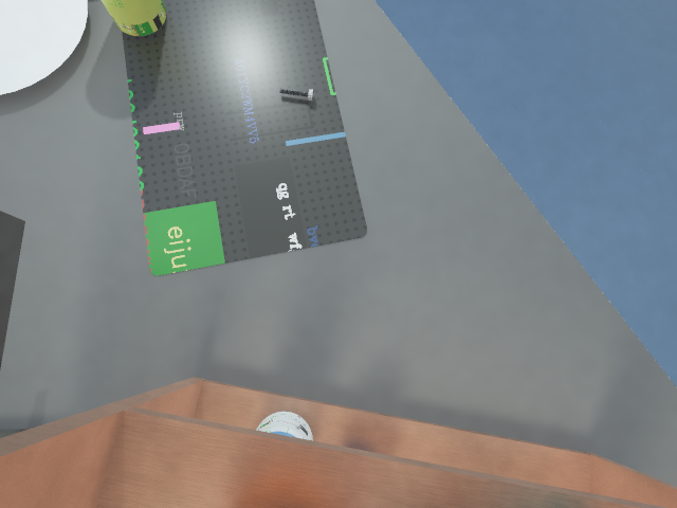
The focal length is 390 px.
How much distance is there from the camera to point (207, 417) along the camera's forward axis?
0.409 metres

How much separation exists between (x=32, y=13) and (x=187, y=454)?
588mm

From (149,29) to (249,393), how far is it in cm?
46.4

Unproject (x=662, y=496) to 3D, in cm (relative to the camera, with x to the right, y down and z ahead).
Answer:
(27.9, 20.9, 33.9)

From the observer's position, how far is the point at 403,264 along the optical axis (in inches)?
18.61

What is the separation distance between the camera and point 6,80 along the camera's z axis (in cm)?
47.3

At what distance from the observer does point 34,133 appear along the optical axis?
475 millimetres

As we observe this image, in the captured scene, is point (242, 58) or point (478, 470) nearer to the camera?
point (478, 470)

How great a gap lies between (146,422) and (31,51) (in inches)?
20.17

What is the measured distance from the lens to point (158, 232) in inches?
18.07

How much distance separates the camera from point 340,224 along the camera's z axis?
0.476m

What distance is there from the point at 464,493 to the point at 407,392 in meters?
0.197

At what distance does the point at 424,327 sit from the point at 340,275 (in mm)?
115

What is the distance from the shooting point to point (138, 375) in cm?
42.6

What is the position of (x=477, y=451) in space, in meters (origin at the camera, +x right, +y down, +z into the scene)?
(0.148, 0.210, 0.421)

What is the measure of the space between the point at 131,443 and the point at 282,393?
0.209 meters

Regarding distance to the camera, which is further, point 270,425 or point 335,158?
point 335,158

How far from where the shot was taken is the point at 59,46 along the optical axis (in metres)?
0.488

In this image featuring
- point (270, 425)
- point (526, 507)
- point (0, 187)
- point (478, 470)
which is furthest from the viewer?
point (0, 187)

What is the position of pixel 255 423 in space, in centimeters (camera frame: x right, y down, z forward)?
(-8.7, 17.7, 41.1)

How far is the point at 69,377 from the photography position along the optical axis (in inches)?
16.55

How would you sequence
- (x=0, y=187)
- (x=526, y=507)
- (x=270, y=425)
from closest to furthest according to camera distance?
(x=526, y=507)
(x=270, y=425)
(x=0, y=187)

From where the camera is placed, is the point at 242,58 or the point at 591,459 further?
the point at 242,58
